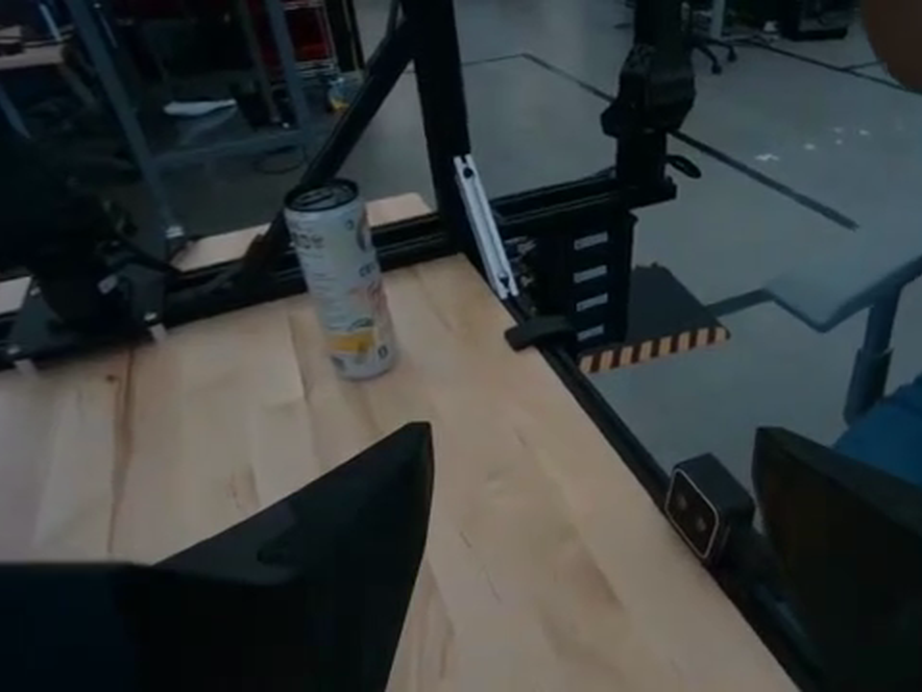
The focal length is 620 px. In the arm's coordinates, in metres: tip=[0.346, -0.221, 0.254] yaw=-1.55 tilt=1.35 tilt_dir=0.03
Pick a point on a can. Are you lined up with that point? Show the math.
Can: at (325, 208)
Going straight down, the gripper lands: below the image
Error right in the image ~ -0.174 m
Error up in the image ~ 0.342 m
Image right, in the arm's axes = (cos(yaw), sin(yaw)) = (cos(-1.55), sin(-1.55)) = (0.021, -1.000)
Image up, in the arm's axes = (-sin(yaw), cos(yaw)) = (1.000, 0.021)
Move = error right * image right + error up * image up = -0.174 * (0.021, -1.000) + 0.342 * (1.000, 0.021) = (0.338, 0.181) m
New position = tip + move = (0.346, -0.221) + (0.338, 0.181) = (0.684, -0.040) m
Distance to move = sqrt(0.338**2 + 0.181**2) = 0.383 m
Lined up (within 0.02 m)? 0.383 >= 0.02, so no
